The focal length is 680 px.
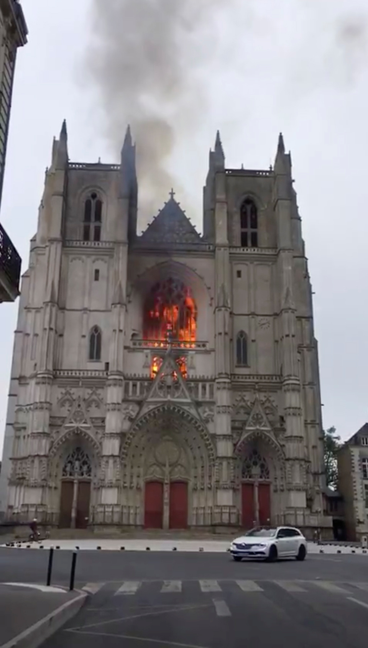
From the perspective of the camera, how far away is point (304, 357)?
48094 mm

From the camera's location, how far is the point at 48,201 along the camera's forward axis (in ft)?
167

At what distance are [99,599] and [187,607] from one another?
1893 mm

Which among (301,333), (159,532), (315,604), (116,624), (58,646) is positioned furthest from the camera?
(301,333)

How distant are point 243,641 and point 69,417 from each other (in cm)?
3714

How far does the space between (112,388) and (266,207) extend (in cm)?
1880

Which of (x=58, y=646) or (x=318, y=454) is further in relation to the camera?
(x=318, y=454)

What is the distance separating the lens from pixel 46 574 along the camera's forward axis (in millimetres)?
15367

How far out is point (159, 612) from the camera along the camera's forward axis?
9.93m

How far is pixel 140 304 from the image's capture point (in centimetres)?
4978

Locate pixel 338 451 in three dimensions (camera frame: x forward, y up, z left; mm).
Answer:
(58750, -10988, -13375)

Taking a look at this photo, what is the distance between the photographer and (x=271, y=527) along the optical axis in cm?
2386

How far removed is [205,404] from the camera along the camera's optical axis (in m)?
44.6

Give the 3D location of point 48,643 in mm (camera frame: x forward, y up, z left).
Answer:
(7379, -3470, 1468)

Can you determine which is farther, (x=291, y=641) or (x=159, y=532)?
(x=159, y=532)

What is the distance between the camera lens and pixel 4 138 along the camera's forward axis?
1374 centimetres

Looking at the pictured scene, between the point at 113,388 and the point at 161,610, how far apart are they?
111 feet

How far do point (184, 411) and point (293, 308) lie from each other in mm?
10217

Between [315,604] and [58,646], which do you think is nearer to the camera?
[58,646]

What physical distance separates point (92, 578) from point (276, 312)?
3431 cm

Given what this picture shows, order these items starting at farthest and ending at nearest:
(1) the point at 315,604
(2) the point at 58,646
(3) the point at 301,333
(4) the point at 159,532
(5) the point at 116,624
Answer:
(3) the point at 301,333
(4) the point at 159,532
(1) the point at 315,604
(5) the point at 116,624
(2) the point at 58,646

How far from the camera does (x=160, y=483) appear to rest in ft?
146

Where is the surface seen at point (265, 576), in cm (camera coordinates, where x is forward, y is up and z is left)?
(1592, -592, -192)
